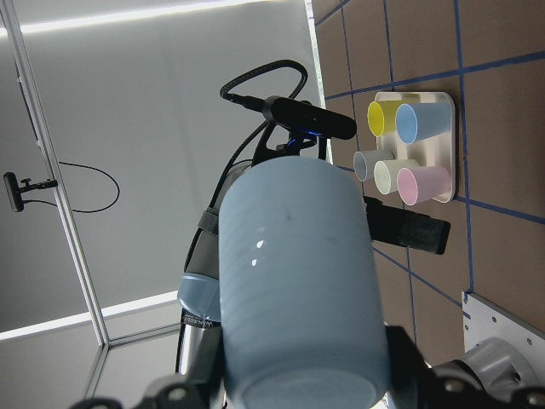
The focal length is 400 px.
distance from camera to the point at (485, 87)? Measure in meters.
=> approximately 0.650m
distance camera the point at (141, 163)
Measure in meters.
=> approximately 1.661m
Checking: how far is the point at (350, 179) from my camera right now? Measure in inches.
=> approximately 6.8in
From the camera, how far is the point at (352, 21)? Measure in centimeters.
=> approximately 105.6cm
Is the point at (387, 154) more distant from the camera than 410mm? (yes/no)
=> yes
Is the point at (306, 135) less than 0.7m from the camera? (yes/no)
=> yes
